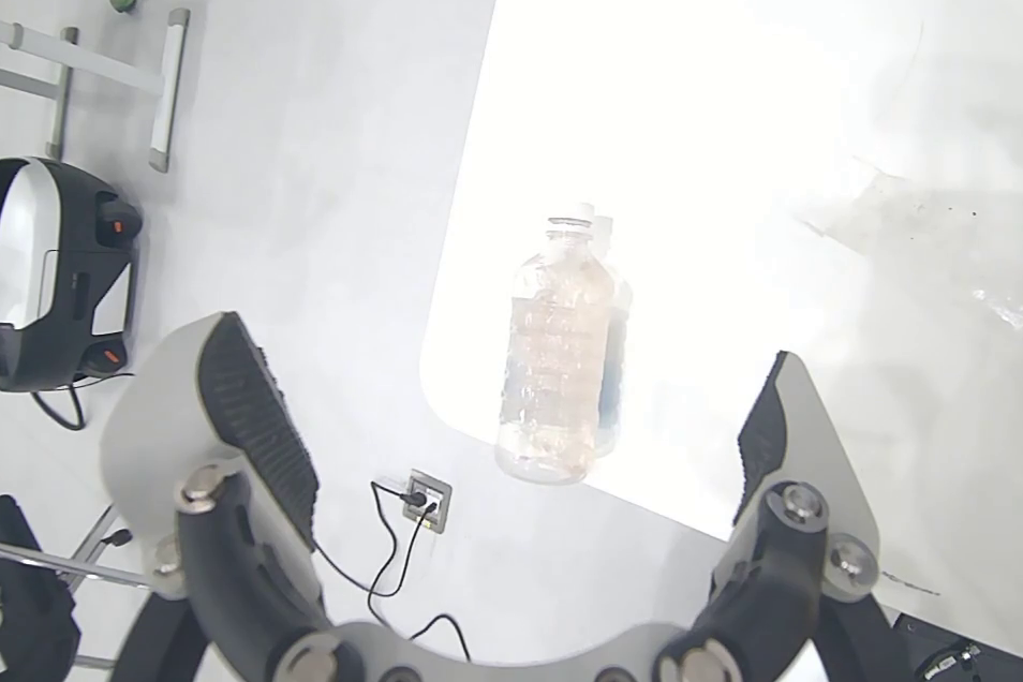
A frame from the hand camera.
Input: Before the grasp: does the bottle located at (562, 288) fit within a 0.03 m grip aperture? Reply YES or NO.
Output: NO
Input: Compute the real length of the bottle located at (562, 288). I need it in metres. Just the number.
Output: 0.178
